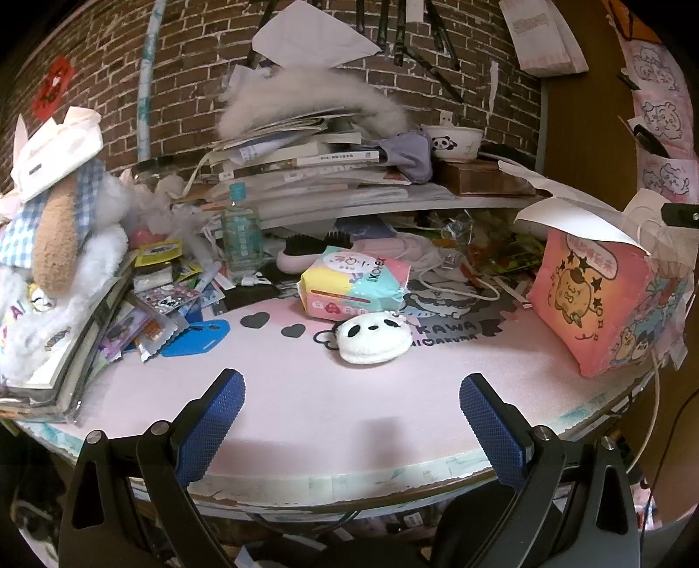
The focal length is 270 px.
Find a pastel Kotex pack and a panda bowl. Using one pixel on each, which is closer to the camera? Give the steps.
Pastel Kotex pack: pixel (354, 284), depth ≈ 22.2 cm
Panda bowl: pixel (455, 142), depth ≈ 35.9 cm
Compare the depths: 22.2 < 35.9
Closer to the camera: pastel Kotex pack
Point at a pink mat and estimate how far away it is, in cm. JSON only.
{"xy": [306, 393], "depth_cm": 18.3}
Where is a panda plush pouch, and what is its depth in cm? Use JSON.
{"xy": [376, 339], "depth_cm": 19.7}
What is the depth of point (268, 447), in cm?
14.4
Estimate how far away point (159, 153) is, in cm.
52.3
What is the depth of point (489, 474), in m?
0.13
